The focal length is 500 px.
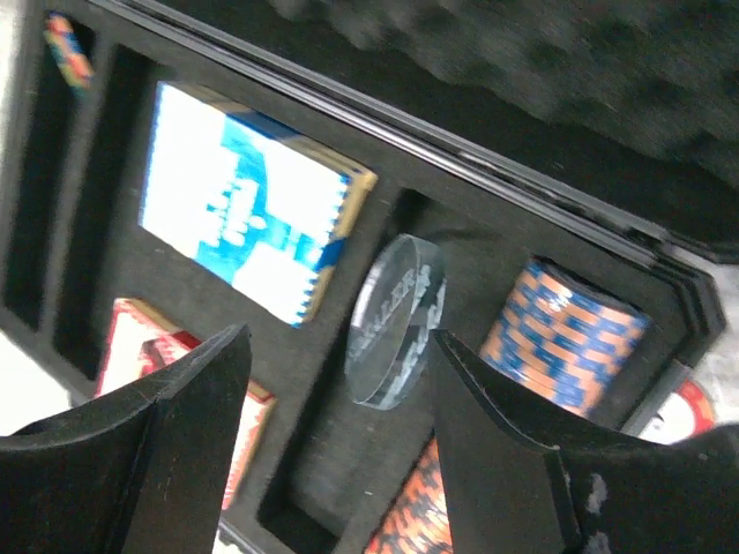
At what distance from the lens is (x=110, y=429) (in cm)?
7.1

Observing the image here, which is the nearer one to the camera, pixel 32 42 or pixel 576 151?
pixel 576 151

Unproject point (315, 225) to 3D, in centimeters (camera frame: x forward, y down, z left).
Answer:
(18.1, -1.9, 2.0)

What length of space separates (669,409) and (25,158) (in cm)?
33.7

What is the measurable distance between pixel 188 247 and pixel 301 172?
0.07m

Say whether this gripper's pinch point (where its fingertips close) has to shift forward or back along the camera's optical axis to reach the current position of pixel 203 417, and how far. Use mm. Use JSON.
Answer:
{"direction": "back", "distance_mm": 45}

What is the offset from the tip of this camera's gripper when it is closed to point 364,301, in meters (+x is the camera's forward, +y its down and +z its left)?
(0.040, -0.009, -0.008)

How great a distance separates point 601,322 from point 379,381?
73 millimetres

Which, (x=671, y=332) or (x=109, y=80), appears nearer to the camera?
(x=671, y=332)

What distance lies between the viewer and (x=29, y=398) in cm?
39.7

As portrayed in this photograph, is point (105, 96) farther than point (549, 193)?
Yes

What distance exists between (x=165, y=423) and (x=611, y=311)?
0.396 feet

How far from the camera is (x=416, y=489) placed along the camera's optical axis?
7.42 inches

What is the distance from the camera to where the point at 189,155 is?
0.655ft

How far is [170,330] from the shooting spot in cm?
23.0

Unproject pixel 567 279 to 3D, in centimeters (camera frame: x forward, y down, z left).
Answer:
(15.9, 0.1, -6.2)

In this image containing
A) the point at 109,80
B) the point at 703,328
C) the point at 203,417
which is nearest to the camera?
the point at 203,417

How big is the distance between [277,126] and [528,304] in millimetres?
113

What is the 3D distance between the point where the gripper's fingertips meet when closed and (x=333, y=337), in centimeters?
5.3

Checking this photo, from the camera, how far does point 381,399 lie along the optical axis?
0.577ft

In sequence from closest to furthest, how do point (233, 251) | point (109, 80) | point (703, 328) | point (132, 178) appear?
point (703, 328)
point (233, 251)
point (109, 80)
point (132, 178)

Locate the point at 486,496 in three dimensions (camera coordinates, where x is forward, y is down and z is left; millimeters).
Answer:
(80, 35, -18)

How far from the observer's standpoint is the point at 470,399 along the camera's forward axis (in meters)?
0.09

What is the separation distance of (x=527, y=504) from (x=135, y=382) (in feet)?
0.25

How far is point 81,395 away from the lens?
0.28 m

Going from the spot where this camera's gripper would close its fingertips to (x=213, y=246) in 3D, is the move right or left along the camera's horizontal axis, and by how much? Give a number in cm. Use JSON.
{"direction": "left", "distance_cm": 5.5}

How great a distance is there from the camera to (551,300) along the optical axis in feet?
0.50
